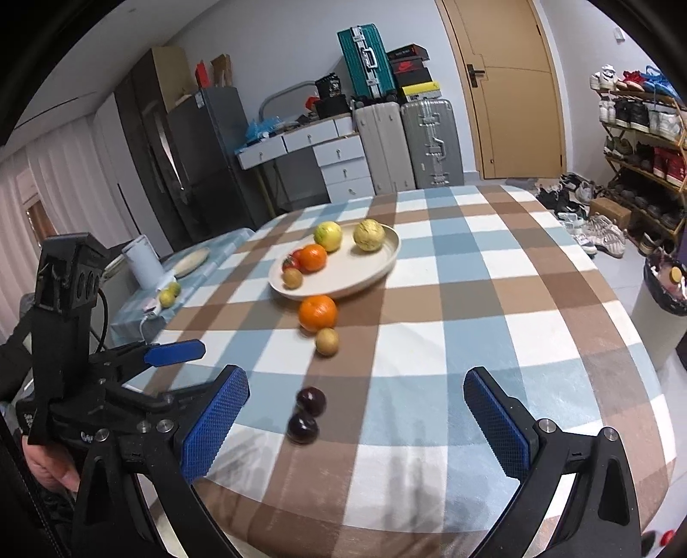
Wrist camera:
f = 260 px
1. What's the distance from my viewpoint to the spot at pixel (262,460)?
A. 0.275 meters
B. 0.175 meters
B
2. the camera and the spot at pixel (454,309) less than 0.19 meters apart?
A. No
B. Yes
A
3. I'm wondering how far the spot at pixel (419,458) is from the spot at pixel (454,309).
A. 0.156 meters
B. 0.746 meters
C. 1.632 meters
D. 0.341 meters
A
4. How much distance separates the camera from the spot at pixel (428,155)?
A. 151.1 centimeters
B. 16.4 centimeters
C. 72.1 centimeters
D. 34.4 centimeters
A
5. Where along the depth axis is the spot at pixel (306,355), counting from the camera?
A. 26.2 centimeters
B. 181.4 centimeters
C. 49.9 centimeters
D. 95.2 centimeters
A
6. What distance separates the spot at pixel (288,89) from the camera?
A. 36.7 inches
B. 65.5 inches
B
